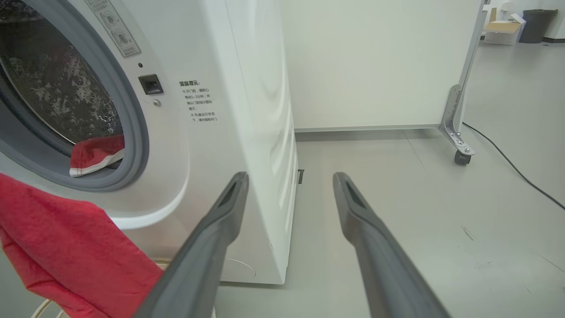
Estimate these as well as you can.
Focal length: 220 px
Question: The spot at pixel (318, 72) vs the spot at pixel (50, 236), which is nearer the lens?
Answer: spot at pixel (50, 236)

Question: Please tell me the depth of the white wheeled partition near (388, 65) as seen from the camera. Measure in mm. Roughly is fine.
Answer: 752

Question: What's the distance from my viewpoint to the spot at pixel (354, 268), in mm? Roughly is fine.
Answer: 524

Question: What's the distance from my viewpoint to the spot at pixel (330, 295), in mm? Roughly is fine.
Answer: 483

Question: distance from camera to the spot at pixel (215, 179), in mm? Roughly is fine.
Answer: 302

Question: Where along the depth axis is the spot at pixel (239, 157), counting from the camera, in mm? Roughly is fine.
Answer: 275

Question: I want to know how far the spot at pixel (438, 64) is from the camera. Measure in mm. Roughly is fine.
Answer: 725

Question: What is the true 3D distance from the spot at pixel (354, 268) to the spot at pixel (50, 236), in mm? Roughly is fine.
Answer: 552

